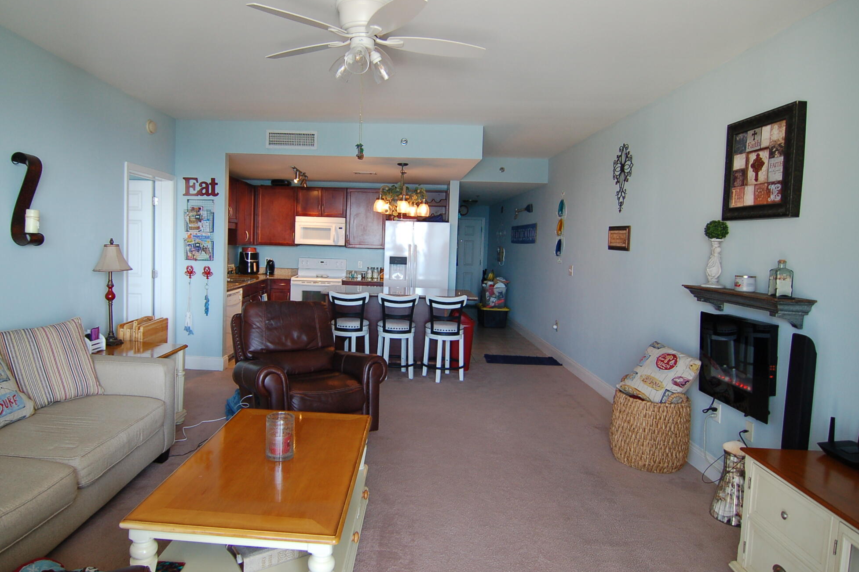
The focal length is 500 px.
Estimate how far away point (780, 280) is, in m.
2.66
